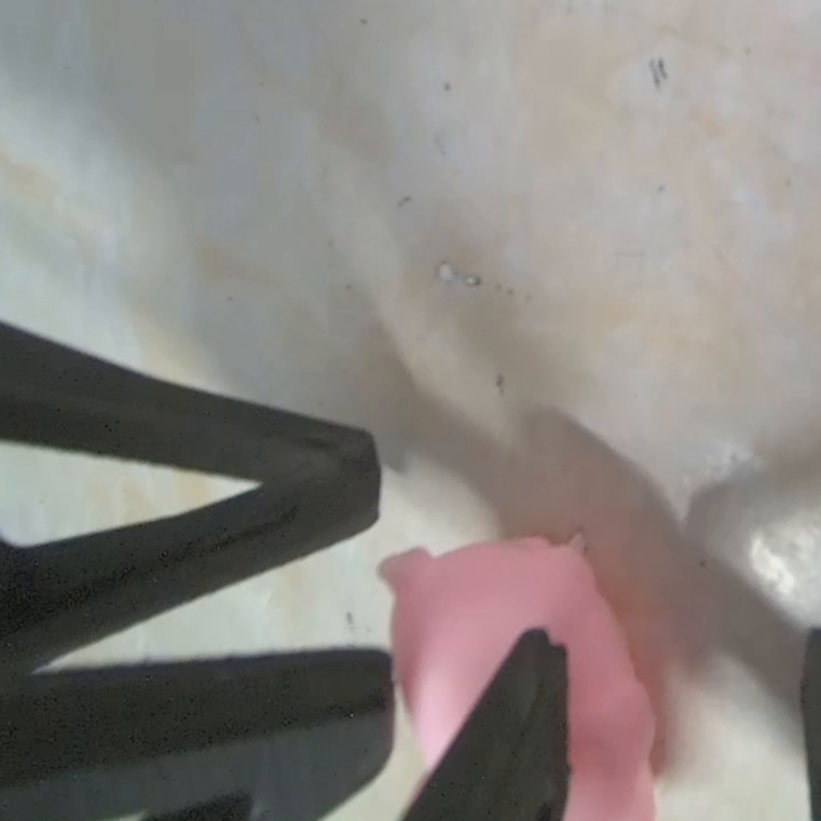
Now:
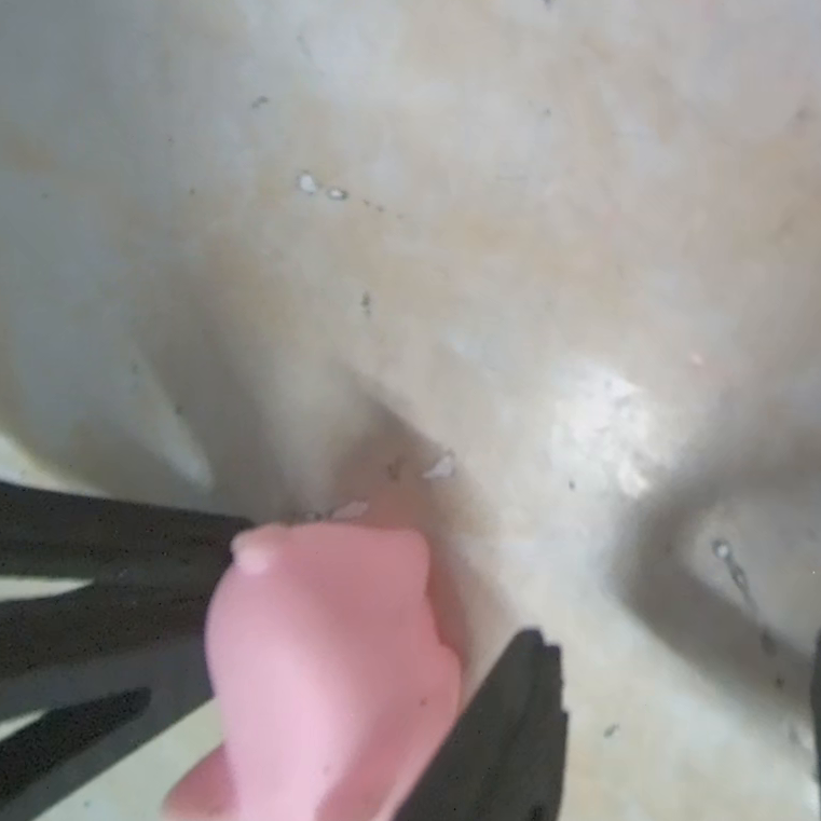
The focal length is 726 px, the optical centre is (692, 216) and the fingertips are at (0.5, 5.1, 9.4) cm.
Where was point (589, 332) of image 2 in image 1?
[712, 404]
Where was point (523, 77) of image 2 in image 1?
[638, 157]
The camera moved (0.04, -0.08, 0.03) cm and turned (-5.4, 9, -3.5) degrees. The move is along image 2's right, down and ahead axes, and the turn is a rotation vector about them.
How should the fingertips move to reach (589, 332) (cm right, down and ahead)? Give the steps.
In image 1: (712, 404)
Lens distortion: small
Without the rotation = (712, 404) rotated by (5.4, -9, 3.5) degrees = (589, 331)
Shift in y = 331 - 332 = -1 px, too small to triangulate
Estimated depth ≈ 10.2 cm
Right of the camera = (x - centre x) × depth / focal length = (589 - 692) × 10.2 / 726 = -1.4 cm
Down from the camera = (y - centre y) × depth / focal length = (332 - 216) × 10.2 / 726 = 1.6 cm
From the fingertips = (right, down, depth) - fingertips = (-1.4, 1.6, 10.2) - (0.5, 5.1, 9.4) = (-1.9, -3.5, 0.8) cm
Between the fingers? no
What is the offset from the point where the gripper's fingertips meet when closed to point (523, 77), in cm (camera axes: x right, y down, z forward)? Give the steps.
In image 1: (638, 157)
Lens distortion: small
Without the rotation = (638, 157) rotated by (5.4, -9, 3.5) degrees = (526, 78)
Shift in x = 526 - 523 = 3 px, too small to triangulate
Estimated depth ≈ 10.0 cm
Right of the camera = (x - centre x) × depth / focal length = (523 - 692) × 10.0 / 726 = -2.3 cm
Down from the camera = (y - centre y) × depth / focal length = (77 - 216) × 10.0 / 726 = -1.9 cm
From the fingertips = (right, down, depth) - fingertips = (-2.3, -1.9, 10.0) - (0.5, 5.1, 9.4) = (-2.8, -7.0, 0.6) cm
Between the fingers? no
